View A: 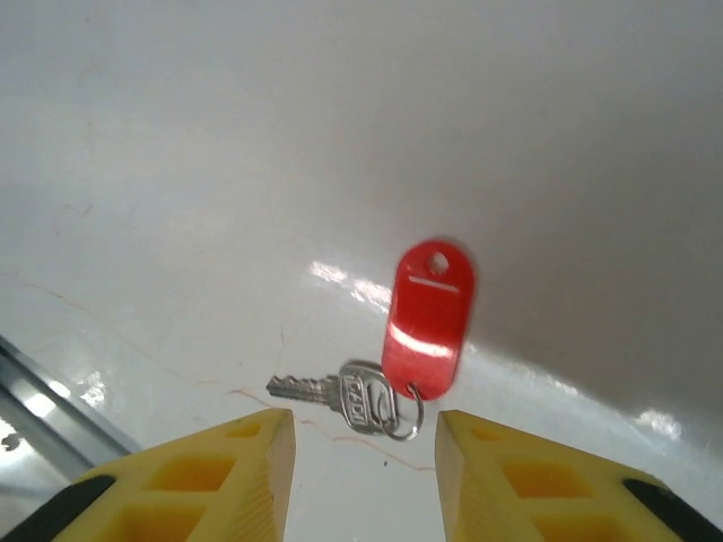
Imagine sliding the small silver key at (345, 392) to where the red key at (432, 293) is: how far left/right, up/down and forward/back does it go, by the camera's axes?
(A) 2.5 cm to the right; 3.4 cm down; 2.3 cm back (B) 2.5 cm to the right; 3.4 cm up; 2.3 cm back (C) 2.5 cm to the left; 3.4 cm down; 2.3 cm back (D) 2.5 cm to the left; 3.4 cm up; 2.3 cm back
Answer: B
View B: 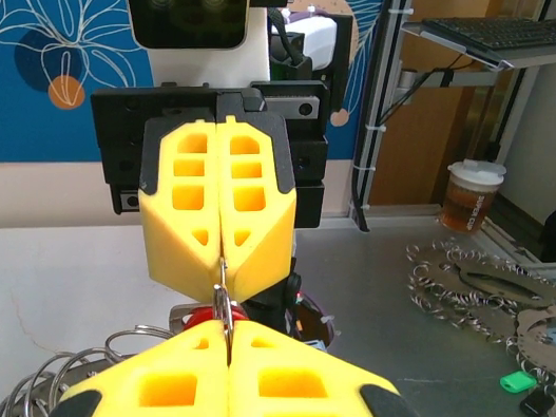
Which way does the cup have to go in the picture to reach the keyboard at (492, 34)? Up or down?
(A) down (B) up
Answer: B
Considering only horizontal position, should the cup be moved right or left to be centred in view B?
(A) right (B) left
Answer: B
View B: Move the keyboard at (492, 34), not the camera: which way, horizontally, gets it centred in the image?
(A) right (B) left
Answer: B
